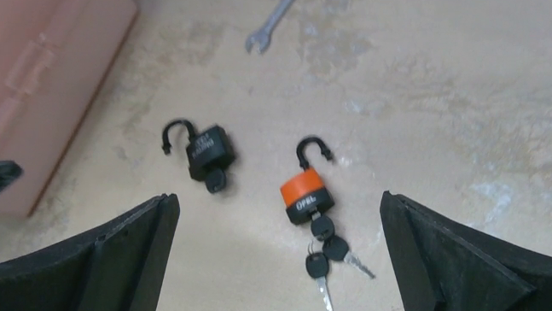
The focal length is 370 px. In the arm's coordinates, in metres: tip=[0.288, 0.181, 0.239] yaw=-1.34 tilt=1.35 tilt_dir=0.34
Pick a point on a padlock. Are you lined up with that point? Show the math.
Padlock: pixel (210, 151)
Where the gripper would land if lowered vertically: (389, 270)
Gap right in the image ≈ -0.178 m
Gap up in the image ≈ 0.135 m
Image right, in the arm's axes = (cos(yaw), sin(yaw)) = (cos(-1.34), sin(-1.34)) = (0.229, -0.973)
Image up, in the arm's axes = (-sin(yaw), cos(yaw)) = (0.973, 0.229)
Move = gap right · image right + gap up · image up = -0.178 · (0.229, -0.973) + 0.135 · (0.973, 0.229) = (0.091, 0.204) m
Goal = tip + move = (0.288, 0.181) + (0.091, 0.204) = (0.379, 0.385) m
Distance to move = √(0.091² + 0.204²) = 0.223 m
Lined up (within 0.02 m)? 0.223 ≥ 0.02, so no
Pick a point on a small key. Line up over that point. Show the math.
Small key: pixel (336, 249)
Where the gripper would land if lowered vertically: (389, 270)
Gap right in the image ≈ -0.045 m
Gap up in the image ≈ 0.020 m
Image right, in the arm's axes = (cos(yaw), sin(yaw)) = (cos(-1.34), sin(-1.34)) = (0.229, -0.973)
Image up, in the arm's axes = (-sin(yaw), cos(yaw)) = (0.973, 0.229)
Move = gap right · image right + gap up · image up = -0.045 · (0.229, -0.973) + 0.020 · (0.973, 0.229) = (0.009, 0.048) m
Goal = tip + move = (0.288, 0.181) + (0.009, 0.048) = (0.297, 0.229) m
Distance to move = √(0.009² + 0.048²) = 0.049 m
Already lined up (within 0.02 m)? 0.049 ≥ 0.02, so no
